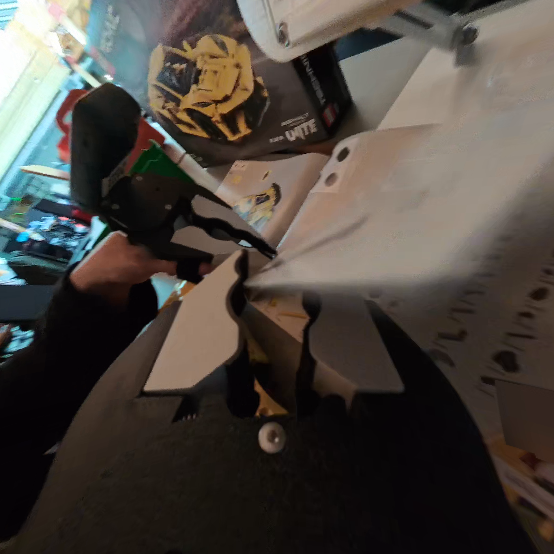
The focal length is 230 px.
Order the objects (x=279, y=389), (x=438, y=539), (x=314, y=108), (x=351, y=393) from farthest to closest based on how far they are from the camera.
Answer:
(x=314, y=108), (x=279, y=389), (x=351, y=393), (x=438, y=539)

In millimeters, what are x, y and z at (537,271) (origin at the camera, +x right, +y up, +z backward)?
(146, 3, -130)

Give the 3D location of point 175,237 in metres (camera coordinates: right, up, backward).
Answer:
(-0.094, 0.037, -0.215)

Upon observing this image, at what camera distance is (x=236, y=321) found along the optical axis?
8.4cm

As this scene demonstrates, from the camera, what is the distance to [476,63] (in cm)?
20.4

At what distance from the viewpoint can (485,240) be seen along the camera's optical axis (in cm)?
14.9

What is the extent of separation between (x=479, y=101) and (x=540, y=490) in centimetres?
25.8

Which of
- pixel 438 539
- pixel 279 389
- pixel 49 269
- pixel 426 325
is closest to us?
pixel 438 539

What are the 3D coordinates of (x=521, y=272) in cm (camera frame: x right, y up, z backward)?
(14.1, 0.3, -13.4)

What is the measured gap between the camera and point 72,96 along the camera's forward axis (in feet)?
2.701

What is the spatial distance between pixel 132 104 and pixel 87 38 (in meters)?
0.377

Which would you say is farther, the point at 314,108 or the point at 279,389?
the point at 314,108

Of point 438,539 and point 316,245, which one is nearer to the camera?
point 438,539

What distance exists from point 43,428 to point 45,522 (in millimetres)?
450

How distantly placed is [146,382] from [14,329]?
4.070 m

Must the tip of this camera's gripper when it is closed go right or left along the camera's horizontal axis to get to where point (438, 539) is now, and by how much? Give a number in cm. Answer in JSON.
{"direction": "right", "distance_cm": 2.7}

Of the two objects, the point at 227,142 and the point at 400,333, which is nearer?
the point at 400,333

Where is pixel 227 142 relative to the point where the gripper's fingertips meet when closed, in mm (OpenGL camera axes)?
(-88, 226, -266)

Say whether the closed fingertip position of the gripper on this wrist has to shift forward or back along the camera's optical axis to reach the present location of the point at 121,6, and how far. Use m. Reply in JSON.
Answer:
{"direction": "forward", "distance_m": 0.126}

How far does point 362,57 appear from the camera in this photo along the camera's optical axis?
334 mm

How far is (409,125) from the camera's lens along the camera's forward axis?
0.225 meters

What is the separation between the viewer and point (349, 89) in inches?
12.69

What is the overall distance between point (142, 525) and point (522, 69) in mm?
314

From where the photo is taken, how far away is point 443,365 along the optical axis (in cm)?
14.0

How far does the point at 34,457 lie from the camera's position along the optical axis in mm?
336

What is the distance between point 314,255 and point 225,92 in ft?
1.130

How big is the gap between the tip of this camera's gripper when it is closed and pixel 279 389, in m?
0.124
